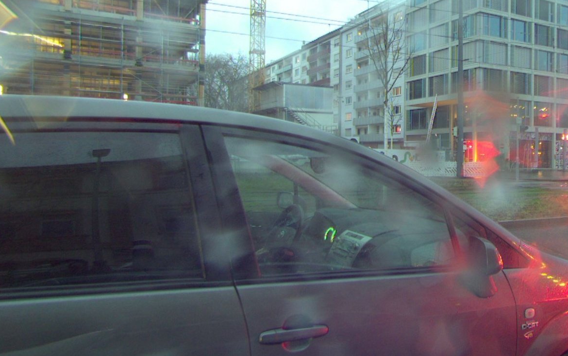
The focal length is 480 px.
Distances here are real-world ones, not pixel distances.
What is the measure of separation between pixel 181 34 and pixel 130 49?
5.40 m

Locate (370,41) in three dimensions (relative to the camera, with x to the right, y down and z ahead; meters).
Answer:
(2.19, -3.31, 11.75)

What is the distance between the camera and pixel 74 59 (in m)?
39.9

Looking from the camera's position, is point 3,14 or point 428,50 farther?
point 428,50

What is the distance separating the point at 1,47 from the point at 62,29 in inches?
174

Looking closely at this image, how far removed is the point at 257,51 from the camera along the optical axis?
66.1 m

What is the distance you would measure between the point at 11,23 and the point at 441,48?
45352 millimetres

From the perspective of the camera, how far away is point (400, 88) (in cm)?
7323

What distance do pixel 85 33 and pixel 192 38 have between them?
943 cm

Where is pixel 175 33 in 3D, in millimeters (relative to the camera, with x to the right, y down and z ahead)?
(-10090, -13092, 46152)

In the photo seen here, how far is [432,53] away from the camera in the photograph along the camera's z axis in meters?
59.3

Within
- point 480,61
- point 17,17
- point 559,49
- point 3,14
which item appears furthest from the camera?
point 559,49

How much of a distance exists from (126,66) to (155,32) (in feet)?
12.2

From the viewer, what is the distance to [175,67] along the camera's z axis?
4272 cm

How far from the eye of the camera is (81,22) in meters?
43.4

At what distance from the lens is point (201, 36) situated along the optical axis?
148ft

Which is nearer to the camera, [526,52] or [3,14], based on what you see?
[3,14]

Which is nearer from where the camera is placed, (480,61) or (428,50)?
(480,61)

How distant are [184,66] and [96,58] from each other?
708 cm

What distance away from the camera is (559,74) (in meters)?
57.3

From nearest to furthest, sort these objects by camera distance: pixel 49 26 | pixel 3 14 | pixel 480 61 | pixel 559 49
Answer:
pixel 3 14 < pixel 49 26 < pixel 480 61 < pixel 559 49

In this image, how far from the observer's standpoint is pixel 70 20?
4305cm

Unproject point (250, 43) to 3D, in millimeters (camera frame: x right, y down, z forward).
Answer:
(-4452, -17895, 66318)
